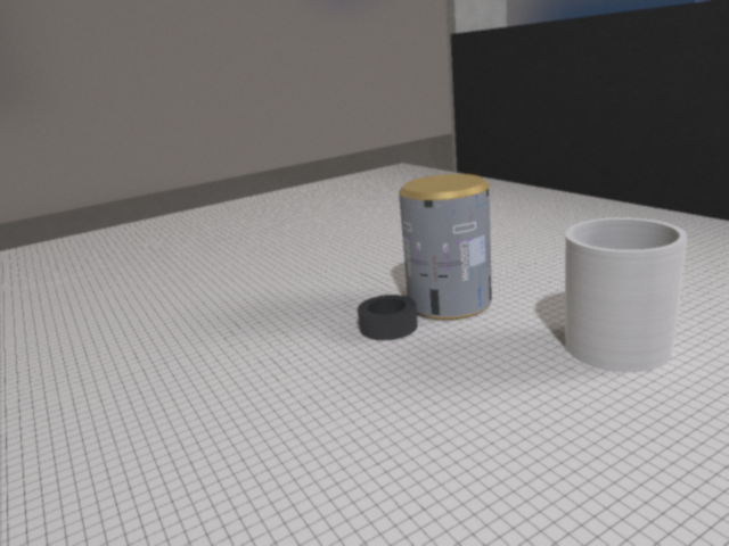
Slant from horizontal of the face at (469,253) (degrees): 90°
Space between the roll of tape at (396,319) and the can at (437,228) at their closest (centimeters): 0.4 cm
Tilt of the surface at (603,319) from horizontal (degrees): 89°
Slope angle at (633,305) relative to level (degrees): 89°
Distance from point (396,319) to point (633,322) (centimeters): 17.1 cm
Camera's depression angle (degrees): 21°
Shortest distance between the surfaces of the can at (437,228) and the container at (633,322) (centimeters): 7.3 cm
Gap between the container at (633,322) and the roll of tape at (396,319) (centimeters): 11.6 cm
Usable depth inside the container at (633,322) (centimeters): 8.4 cm
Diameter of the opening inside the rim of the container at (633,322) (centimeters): 6.6 cm
